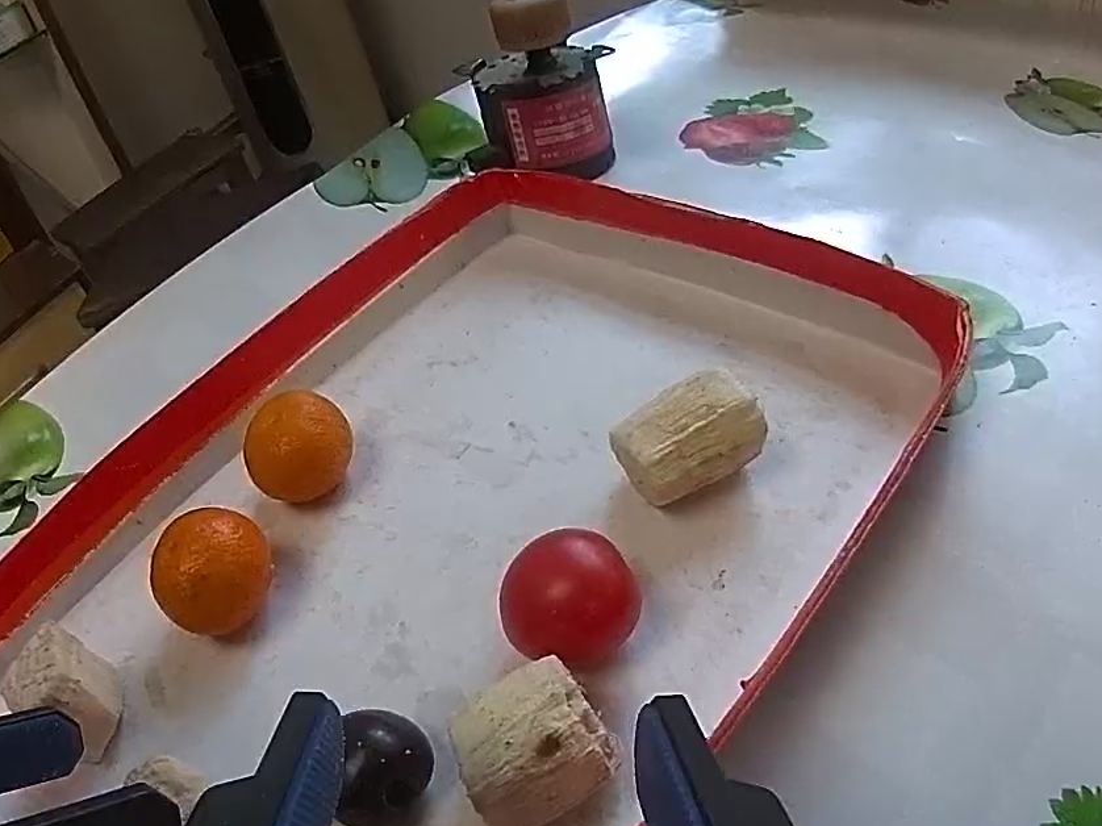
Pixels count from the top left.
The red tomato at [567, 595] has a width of 32 mm.
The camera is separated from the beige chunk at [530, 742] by 150 mm.
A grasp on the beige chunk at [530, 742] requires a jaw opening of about 29 mm.
